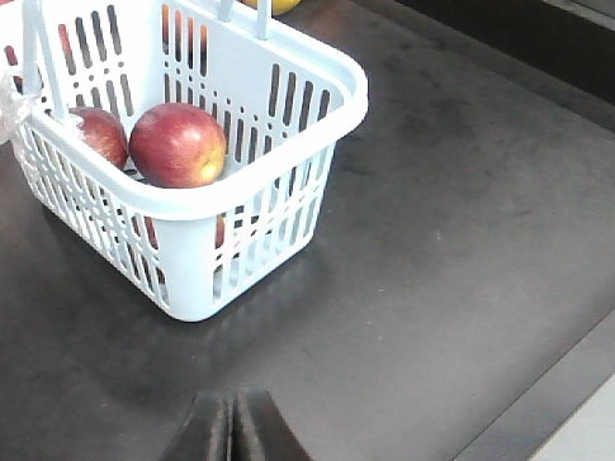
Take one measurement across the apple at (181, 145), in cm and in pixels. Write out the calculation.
True size ≈ 8.1 cm
Opposite edges: (129, 145), (226, 145)
Size in the image = 226 − 129 = 97 px
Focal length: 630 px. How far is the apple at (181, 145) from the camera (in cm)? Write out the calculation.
Depth = focal length × true size / size in the image = 630 × 8.1 / 97 = 52.6 cm
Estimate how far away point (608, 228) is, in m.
0.54
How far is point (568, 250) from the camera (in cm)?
52.0
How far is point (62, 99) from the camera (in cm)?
38.1
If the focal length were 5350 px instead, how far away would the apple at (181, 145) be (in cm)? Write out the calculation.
Depth = focal length × true size / size in the image = 5350 × 8.1 / 97 = 446.8 cm
